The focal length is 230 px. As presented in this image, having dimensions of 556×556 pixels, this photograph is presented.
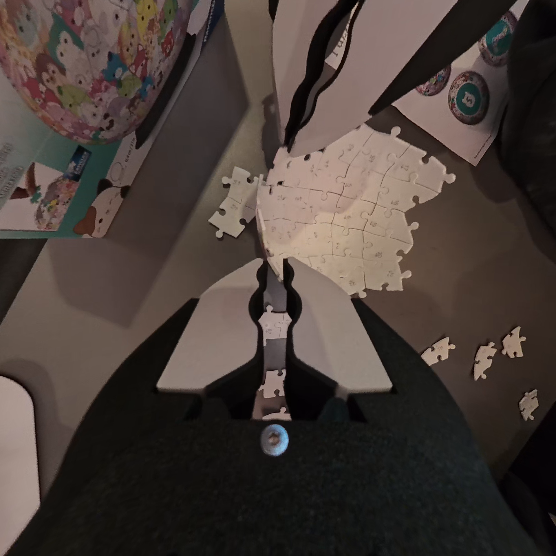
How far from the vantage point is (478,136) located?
22.3 centimetres

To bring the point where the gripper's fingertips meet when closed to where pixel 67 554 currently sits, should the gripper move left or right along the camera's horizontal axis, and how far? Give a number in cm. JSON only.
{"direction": "left", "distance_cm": 3.1}

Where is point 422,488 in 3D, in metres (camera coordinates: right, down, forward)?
(0.026, 0.038, 0.043)

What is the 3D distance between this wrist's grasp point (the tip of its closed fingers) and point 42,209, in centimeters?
11.8

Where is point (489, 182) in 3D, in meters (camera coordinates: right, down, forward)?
(0.213, -0.096, 0.235)

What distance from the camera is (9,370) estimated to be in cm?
18.1

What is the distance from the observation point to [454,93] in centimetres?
21.1

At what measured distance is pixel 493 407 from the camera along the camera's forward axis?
28.7 centimetres

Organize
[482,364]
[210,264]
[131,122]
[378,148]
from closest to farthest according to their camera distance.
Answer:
[131,122], [378,148], [210,264], [482,364]

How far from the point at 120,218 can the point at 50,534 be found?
0.606ft

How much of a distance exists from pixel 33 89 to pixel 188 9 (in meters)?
0.108

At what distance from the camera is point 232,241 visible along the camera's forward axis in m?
0.198

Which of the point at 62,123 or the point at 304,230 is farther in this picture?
the point at 304,230

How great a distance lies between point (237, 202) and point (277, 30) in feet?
0.345

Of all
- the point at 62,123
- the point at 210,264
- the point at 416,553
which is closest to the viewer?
the point at 416,553

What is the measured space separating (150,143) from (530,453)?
553 millimetres

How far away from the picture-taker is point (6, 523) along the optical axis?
196mm

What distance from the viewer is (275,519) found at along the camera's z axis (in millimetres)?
39

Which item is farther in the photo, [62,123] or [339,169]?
[339,169]

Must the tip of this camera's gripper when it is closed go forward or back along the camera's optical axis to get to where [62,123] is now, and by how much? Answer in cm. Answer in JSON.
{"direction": "back", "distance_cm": 4.5}

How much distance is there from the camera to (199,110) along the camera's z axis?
0.582 feet

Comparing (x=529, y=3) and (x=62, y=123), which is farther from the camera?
(x=529, y=3)

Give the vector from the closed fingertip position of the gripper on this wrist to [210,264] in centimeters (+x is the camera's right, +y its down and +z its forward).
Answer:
(-5.6, -0.2, 5.4)

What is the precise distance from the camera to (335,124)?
118mm

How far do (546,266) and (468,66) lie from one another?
0.230 m

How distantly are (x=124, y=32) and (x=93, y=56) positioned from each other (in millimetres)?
20

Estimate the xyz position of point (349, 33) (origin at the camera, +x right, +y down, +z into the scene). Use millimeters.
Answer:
(29, -97, 93)
